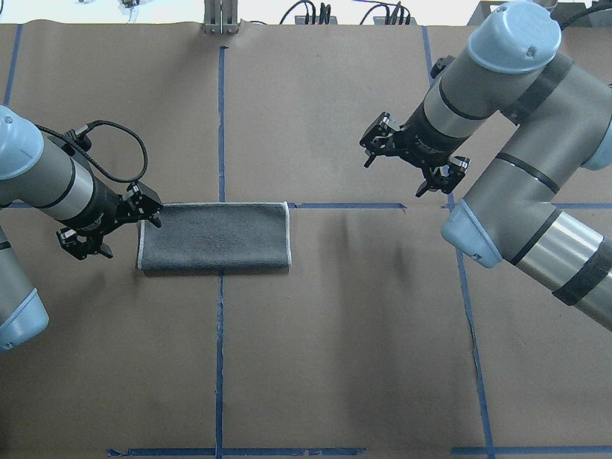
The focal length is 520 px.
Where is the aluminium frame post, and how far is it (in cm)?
(220, 16), 99.0 cm
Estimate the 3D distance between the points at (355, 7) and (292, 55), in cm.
30.8
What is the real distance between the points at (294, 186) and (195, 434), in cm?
44.4
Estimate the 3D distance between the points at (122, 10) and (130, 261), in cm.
67.4
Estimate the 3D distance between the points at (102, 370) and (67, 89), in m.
0.538
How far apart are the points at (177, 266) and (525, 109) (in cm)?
52.2
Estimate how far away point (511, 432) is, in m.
0.766
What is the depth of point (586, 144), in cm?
53.3
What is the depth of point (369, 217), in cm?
89.3
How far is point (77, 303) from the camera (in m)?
0.831
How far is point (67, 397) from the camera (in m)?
0.786
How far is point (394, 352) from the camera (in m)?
0.814
